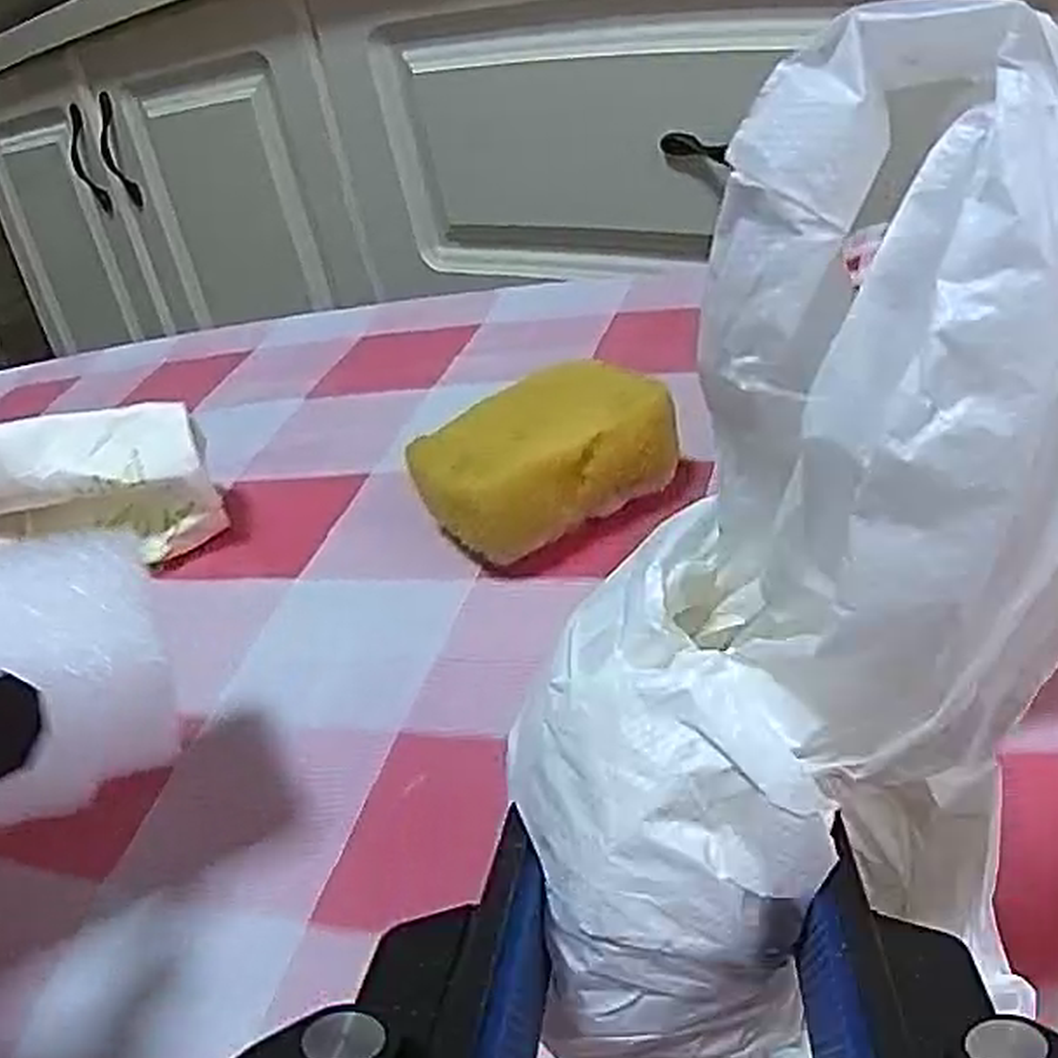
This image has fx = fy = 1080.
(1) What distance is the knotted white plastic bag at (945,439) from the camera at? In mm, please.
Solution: 90
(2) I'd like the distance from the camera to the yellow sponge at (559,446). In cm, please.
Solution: 27.2
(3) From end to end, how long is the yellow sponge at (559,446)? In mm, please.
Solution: 70
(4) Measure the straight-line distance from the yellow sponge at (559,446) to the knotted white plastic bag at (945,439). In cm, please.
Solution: 19.1
